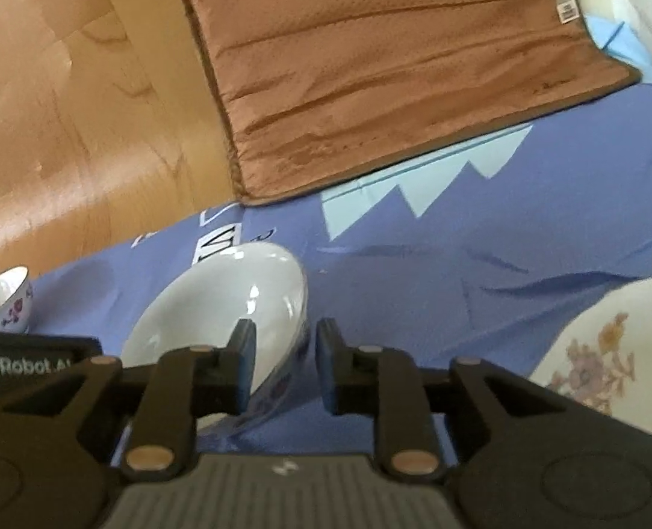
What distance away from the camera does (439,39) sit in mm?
345

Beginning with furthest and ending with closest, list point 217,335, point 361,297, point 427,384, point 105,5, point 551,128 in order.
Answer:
point 105,5 > point 551,128 > point 361,297 > point 217,335 > point 427,384

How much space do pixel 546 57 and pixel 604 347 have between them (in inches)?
13.44

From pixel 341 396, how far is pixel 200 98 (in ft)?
1.112

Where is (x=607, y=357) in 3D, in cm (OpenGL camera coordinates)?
(8.2, -2.9, -11.1)

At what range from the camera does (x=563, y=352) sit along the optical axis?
11.1 cm

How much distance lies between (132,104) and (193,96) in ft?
0.187

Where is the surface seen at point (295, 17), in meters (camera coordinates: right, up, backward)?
(-0.021, 0.197, -0.320)

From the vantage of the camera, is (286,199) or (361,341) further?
(286,199)

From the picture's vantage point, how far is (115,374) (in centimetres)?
8.0

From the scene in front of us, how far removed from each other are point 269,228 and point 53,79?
0.252 metres

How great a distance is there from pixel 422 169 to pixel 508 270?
0.386 ft

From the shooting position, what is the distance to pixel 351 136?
13.60 inches

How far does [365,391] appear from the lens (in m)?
0.092

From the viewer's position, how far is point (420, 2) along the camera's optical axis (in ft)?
1.065

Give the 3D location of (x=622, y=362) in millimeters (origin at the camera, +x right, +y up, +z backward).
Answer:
(88, -31, -110)

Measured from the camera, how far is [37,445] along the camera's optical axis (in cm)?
5.2

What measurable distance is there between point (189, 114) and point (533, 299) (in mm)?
323

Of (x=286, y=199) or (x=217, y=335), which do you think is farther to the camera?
(x=286, y=199)

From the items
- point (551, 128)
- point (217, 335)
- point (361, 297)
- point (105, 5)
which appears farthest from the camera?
point (105, 5)

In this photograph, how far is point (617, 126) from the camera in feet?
0.778

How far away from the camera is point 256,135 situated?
367 mm

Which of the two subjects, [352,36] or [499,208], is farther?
[352,36]
